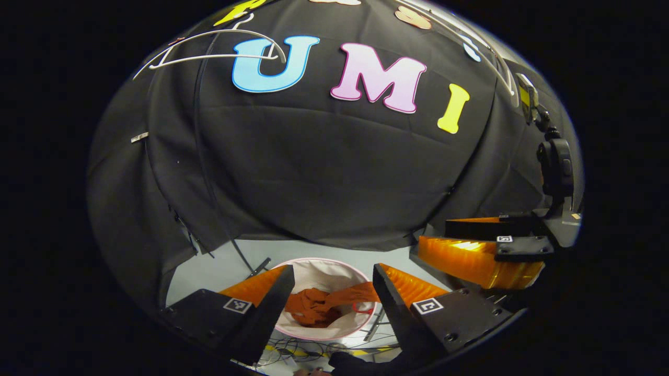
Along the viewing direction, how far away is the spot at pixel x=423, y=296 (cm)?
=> ~7.7cm.
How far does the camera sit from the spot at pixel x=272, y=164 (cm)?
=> ~59.5cm.
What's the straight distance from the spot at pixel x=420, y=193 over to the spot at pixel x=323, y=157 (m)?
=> ~0.490m.
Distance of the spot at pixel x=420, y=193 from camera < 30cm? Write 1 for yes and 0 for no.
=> 0
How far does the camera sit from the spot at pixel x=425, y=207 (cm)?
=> ~77.2cm.
